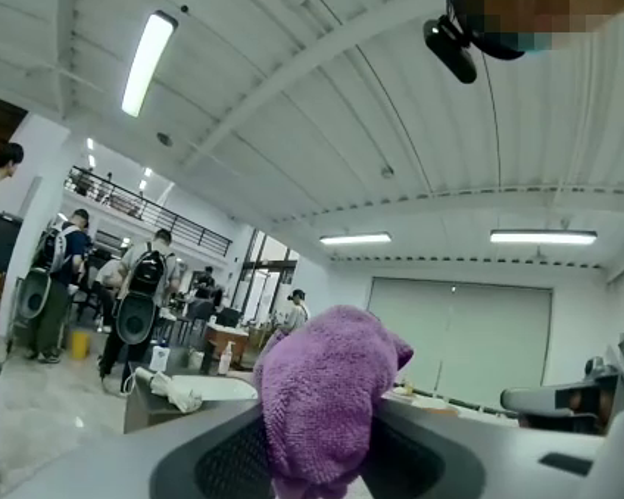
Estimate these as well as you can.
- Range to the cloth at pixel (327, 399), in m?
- 0.063 meters
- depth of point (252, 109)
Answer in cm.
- 175.5 centimeters
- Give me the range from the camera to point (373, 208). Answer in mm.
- 2991 millimeters
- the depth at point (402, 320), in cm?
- 412.1 centimeters
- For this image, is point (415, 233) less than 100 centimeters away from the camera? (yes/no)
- no
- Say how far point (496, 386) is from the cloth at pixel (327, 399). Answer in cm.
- 453.9 centimeters
